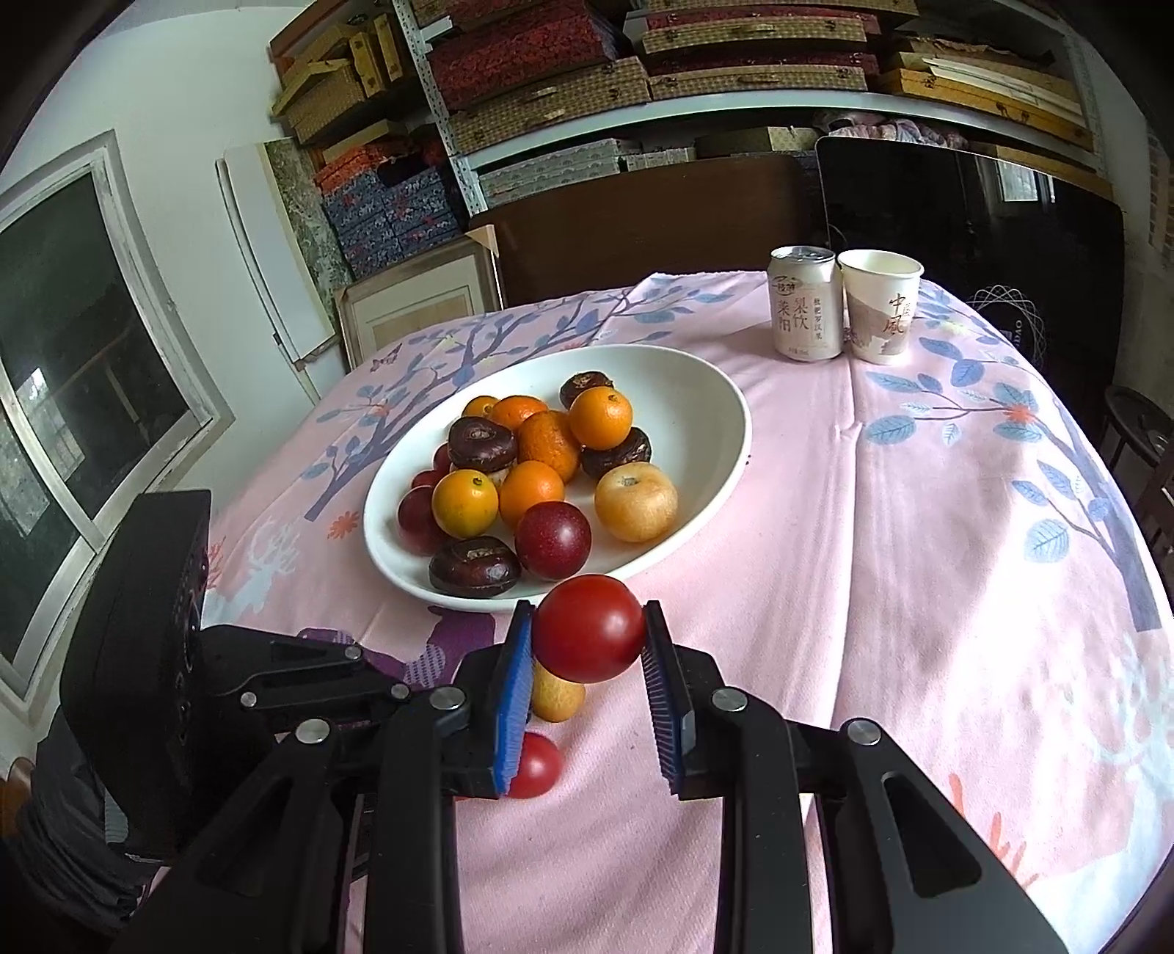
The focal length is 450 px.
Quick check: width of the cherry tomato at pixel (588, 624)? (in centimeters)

Just about 2.7cm.

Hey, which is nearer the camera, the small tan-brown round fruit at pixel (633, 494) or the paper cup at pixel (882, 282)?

The small tan-brown round fruit, I think.

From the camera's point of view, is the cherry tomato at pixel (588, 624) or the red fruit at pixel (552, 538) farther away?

The farther one is the red fruit.

